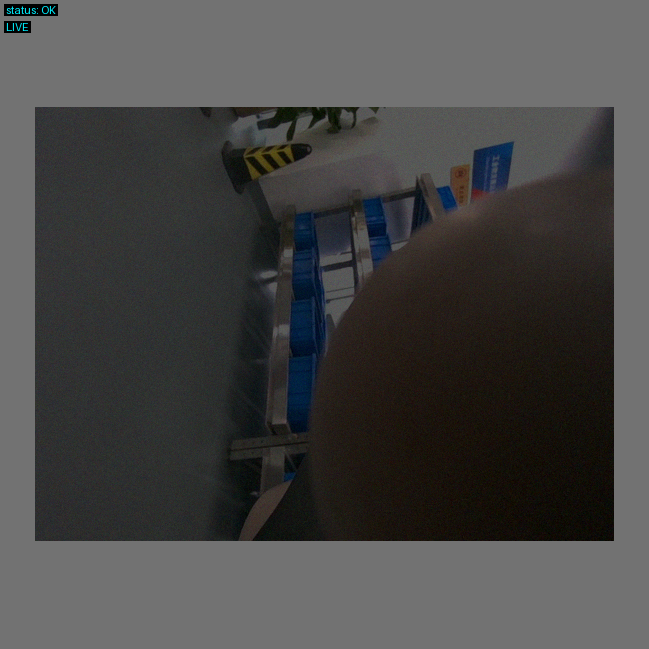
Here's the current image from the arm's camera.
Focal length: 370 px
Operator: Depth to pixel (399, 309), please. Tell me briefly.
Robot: Depth: 2.7 inches.
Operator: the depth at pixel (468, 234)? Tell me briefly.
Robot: It's roughly 2.7 inches from the lens.
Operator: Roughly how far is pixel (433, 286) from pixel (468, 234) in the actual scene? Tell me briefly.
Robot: The distance is about 0.5 inches.
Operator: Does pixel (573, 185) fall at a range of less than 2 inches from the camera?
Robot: Nope.
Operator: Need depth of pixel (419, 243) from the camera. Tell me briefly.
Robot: Looks like 3.0 inches.
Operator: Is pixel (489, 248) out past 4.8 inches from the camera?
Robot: Nope.
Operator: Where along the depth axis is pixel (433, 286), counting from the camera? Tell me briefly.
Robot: It's roughly 2.6 inches from the lens.
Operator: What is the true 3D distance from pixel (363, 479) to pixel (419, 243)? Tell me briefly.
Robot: My estimate is 1.9 inches.
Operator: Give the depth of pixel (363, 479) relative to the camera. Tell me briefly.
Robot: 2.6 inches, roughly.
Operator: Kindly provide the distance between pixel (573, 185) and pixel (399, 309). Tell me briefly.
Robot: About 1.5 inches, straight-line.
